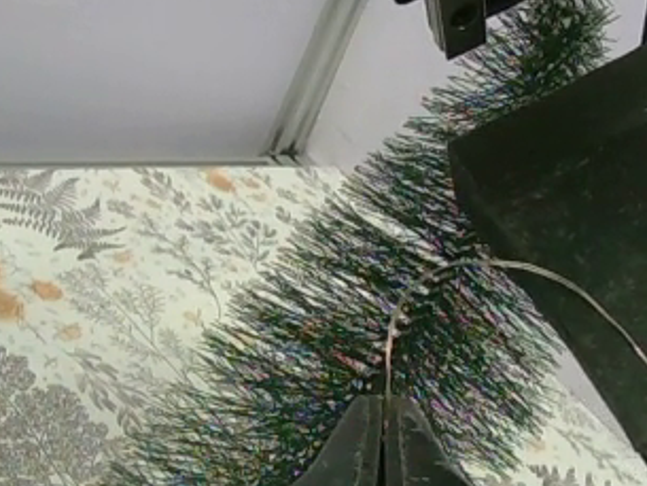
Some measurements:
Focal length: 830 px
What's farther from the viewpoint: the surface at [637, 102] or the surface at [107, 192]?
The surface at [107, 192]
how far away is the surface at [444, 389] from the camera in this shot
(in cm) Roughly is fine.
25 cm
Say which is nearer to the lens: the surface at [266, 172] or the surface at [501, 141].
The surface at [501, 141]
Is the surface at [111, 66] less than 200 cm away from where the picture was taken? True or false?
True
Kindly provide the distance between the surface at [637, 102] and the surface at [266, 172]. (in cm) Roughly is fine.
76 cm
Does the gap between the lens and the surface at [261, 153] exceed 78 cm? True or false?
True
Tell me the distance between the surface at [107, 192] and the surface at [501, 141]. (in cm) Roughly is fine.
63 cm
